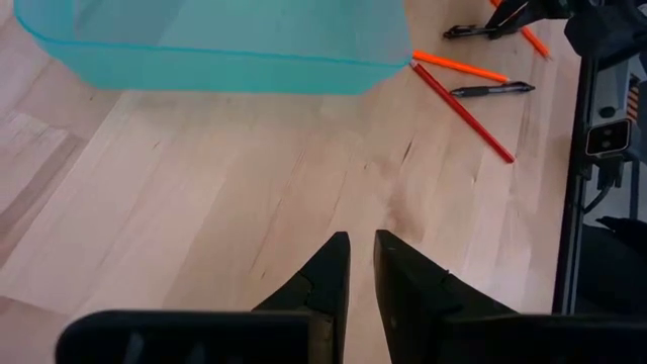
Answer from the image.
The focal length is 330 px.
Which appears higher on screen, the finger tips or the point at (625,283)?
the finger tips

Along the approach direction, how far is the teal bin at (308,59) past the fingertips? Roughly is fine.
6 inches

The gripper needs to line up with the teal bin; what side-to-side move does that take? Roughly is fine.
1 inch to the left

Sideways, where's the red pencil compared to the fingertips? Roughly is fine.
4 inches to the right

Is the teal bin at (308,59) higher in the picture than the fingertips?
yes

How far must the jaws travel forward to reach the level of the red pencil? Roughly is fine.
11 inches

